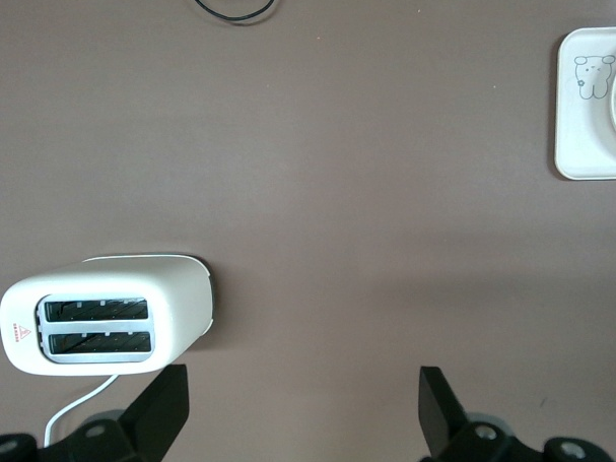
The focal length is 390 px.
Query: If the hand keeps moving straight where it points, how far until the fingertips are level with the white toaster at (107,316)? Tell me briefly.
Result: Roughly 32.6 centimetres ahead of the tips.
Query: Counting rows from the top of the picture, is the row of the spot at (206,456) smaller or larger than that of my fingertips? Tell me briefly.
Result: The row number is larger for the spot at (206,456).
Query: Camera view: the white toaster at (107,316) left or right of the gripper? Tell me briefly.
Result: The white toaster at (107,316)? left.
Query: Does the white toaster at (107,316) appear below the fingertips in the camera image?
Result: No.
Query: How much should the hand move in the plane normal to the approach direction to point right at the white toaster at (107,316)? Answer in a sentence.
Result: Move 27.0 centimetres to the left and 6.2 centimetres down.
